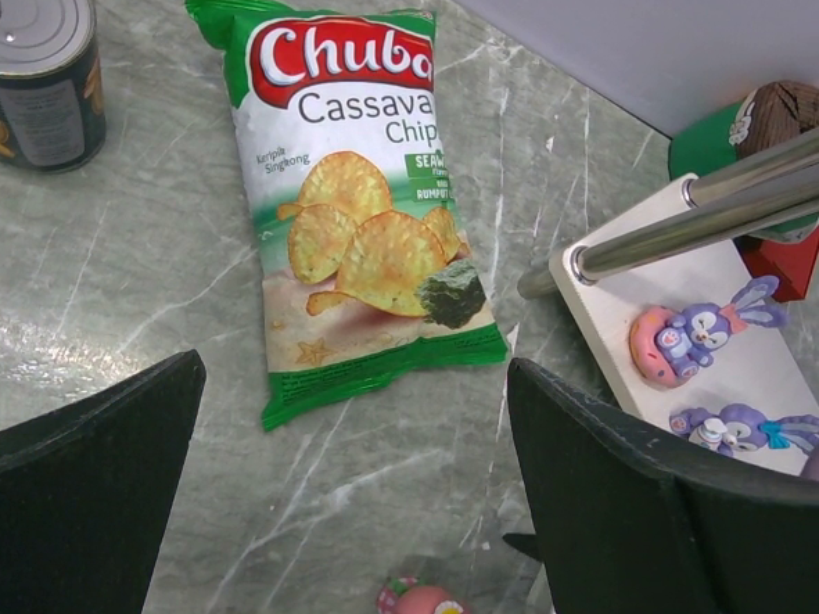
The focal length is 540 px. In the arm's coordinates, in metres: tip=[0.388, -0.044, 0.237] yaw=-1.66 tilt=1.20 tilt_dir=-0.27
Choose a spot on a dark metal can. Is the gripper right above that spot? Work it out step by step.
Dark metal can: pixel (13, 27)
Going straight down, the gripper lands at: (217, 414)
Gap right in the picture ≈ -0.124 m
Gap up in the picture ≈ 0.159 m
Picture right, in the arm's axes = (cos(yaw), sin(yaw)) = (cos(-1.66), sin(-1.66)) = (-0.089, -0.996)
Picture up, in the arm's axes = (-sin(yaw), cos(yaw)) = (0.996, -0.089)
Move = gap right · picture right + gap up · picture up = -0.124 · (-0.089, -0.996) + 0.159 · (0.996, -0.089) = (0.169, 0.109) m
Goal = tip + move = (0.388, -0.044) + (0.169, 0.109) = (0.557, 0.065) m
Distance to move = √(0.169² + 0.109²) = 0.201 m
Lined up (within 0.02 m)? 0.201 ≥ 0.02, so no
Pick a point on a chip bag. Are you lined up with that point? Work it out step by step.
Chip bag: pixel (373, 290)
Going straight down, the gripper lands at: (217, 414)
Gap right in the picture ≈ 0.072 m
Gap up in the picture ≈ 0.071 m
Picture right, in the arm's axes = (cos(yaw), sin(yaw)) = (cos(-1.66), sin(-1.66)) = (-0.089, -0.996)
Picture up, in the arm's axes = (-sin(yaw), cos(yaw)) = (0.996, -0.089)
Move = gap right · picture right + gap up · picture up = 0.072 · (-0.089, -0.996) + 0.071 · (0.996, -0.089) = (0.064, -0.078) m
Goal = tip + move = (0.388, -0.044) + (0.064, -0.078) = (0.452, -0.122) m
Distance to move = √(0.064² + (-0.078)²) = 0.101 m
Lined up (within 0.02 m)? 0.101 ≥ 0.02, so no
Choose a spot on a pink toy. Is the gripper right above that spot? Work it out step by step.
Pink toy: pixel (410, 606)
Going straight down, the gripper lands at: (217, 414)
Gap right in the picture ≈ 0.116 m
Gap up in the picture ≈ -0.111 m
Picture right, in the arm's axes = (cos(yaw), sin(yaw)) = (cos(-1.66), sin(-1.66)) = (-0.089, -0.996)
Picture up, in the arm's axes = (-sin(yaw), cos(yaw)) = (0.996, -0.089)
Move = gap right · picture right + gap up · picture up = 0.116 · (-0.089, -0.996) + (-0.111) · (0.996, -0.089) = (-0.121, -0.106) m
Goal = tip + move = (0.388, -0.044) + (-0.121, -0.106) = (0.267, -0.150) m
Distance to move = √((-0.121)² + (-0.106)²) = 0.161 m
Lined up (within 0.02 m)? 0.161 ≥ 0.02, so no
